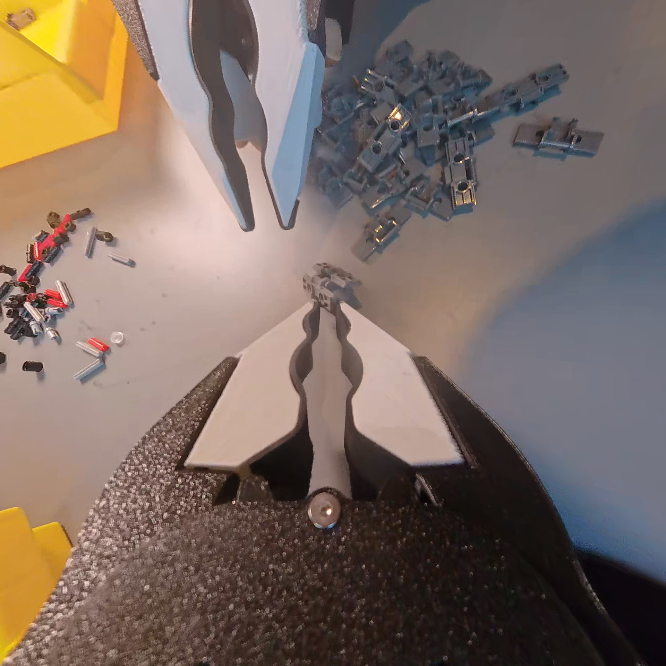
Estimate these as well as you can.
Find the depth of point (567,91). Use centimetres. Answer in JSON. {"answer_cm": 15}
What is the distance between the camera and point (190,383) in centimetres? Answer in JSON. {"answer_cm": 18}
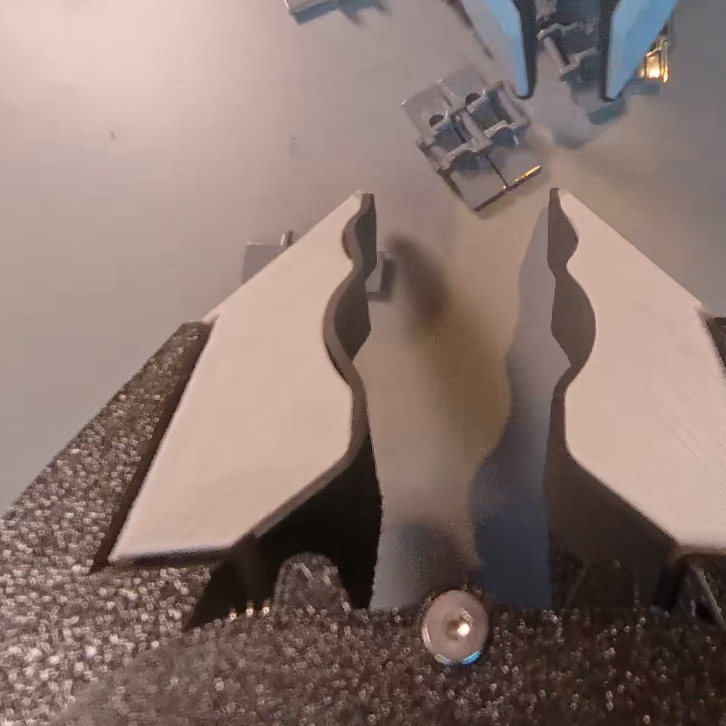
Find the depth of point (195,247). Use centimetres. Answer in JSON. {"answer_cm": 17}
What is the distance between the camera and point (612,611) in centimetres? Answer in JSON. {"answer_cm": 6}
